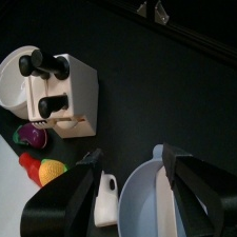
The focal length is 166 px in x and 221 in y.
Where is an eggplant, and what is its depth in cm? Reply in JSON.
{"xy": [33, 134], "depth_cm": 36.6}
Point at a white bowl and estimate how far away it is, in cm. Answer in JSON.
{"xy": [14, 75], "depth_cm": 45.0}
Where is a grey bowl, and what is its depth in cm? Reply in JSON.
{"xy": [147, 216], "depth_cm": 28.9}
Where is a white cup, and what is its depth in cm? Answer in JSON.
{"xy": [105, 201], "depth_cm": 29.2}
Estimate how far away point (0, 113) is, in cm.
45.5
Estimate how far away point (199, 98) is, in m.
0.349
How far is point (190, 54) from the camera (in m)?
0.392
